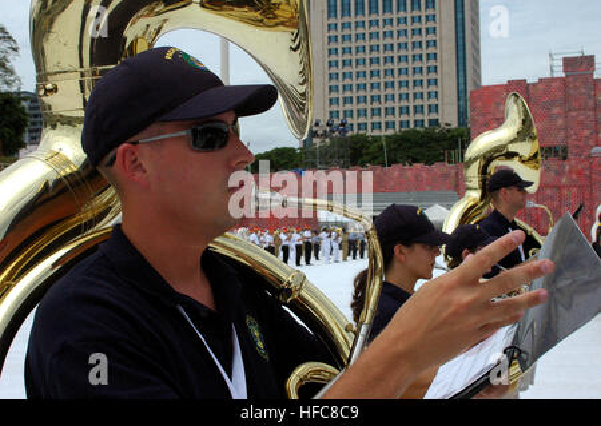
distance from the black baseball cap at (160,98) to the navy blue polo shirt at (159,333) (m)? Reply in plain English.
I'd say 0.32 meters.
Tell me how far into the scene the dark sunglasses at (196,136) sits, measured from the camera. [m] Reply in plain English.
I'd say 1.30 meters.
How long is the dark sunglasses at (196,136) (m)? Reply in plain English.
I make the dark sunglasses at (196,136) about 0.19 meters.
